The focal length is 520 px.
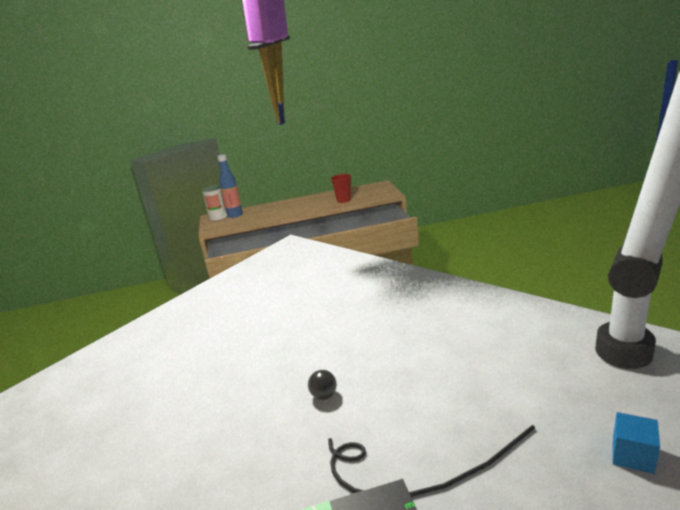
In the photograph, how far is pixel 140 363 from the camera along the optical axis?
0.821 m

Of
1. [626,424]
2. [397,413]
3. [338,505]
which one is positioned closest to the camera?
[338,505]

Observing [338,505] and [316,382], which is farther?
[316,382]

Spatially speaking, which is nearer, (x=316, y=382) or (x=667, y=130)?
(x=667, y=130)

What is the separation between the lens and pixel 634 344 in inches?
26.14

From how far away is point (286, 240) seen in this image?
1.187m

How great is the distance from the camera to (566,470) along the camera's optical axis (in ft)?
1.804

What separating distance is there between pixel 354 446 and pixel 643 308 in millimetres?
398

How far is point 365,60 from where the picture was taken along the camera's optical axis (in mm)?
2742

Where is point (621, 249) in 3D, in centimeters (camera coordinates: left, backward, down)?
(-35.6, -65.6, -0.7)

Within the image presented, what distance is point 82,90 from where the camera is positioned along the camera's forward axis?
251.2 cm

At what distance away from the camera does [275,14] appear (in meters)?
0.775

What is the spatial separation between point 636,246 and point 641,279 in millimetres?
39

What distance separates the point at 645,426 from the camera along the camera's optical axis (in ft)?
1.775

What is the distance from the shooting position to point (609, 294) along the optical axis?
2304 mm

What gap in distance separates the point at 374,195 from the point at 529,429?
56.75 inches

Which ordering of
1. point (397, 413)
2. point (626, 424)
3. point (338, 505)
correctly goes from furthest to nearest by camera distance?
point (397, 413)
point (626, 424)
point (338, 505)

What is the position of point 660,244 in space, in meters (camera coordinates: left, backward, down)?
(-0.374, -0.605, -0.012)

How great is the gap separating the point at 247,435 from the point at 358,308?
0.310 metres

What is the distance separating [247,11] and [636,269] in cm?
63.0

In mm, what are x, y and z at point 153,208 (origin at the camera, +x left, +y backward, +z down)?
(929, -2583, -231)

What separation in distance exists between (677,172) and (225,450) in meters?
0.605
